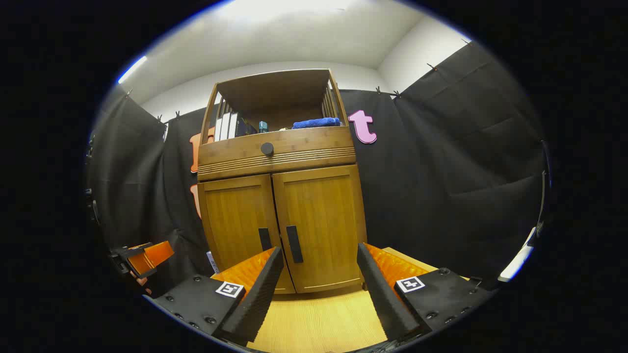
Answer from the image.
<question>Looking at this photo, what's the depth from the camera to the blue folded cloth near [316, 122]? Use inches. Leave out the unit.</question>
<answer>22.2</answer>
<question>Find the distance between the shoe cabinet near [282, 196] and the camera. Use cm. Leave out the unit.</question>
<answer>48.1</answer>
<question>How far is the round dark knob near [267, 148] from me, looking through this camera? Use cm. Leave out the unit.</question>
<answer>45.8</answer>
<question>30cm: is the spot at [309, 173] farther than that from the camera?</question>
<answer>yes</answer>
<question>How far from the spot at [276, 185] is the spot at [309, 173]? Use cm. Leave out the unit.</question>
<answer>11.1</answer>
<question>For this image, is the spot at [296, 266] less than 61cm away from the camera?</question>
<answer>yes</answer>
